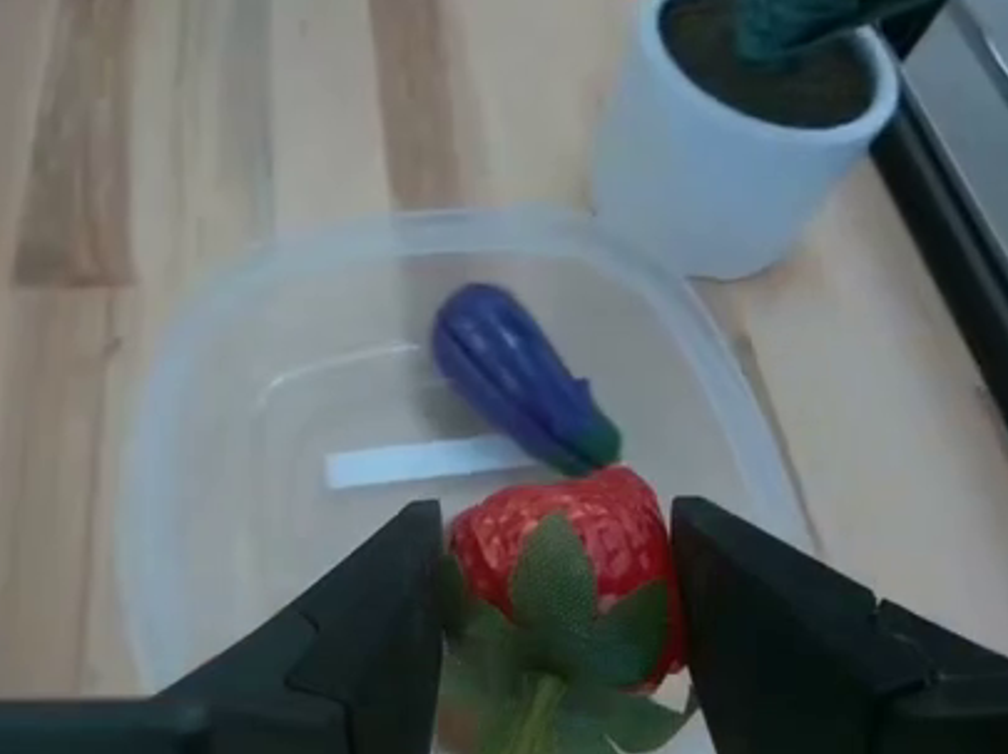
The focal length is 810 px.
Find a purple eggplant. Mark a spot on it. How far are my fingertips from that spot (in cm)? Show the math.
Where the fingertips would meet: pixel (560, 530), depth ≈ 10.9 cm
Purple eggplant: pixel (496, 359), depth ≈ 24.4 cm
Forward = object depth − fingertip depth = 24.4 − 10.9 = 13.5 cm
Right of the fingertips ≈ -0.6 cm
Down from the fingertips ≈ -2.8 cm
Total distance = √(forward² + right² + down²) = √(13.5² + (-0.6)² + (-2.8)²) = 13.8 cm
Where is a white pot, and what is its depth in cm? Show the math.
Pixel: (718, 177)
Opposite edges: (620, 72), (838, 181)
Apparent span = √((838 − 620)² + (181 − 72)²) = 244 px
Actual span ≈ 8.6 cm
Depth = focal length × actual span / apparent span = 810 × 8.6 / 244 = 28.5 cm
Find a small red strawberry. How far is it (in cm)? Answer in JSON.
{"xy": [558, 581], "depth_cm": 9.1}
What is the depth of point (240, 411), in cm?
26.0
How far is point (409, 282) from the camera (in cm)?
25.4
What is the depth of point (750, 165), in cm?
26.9
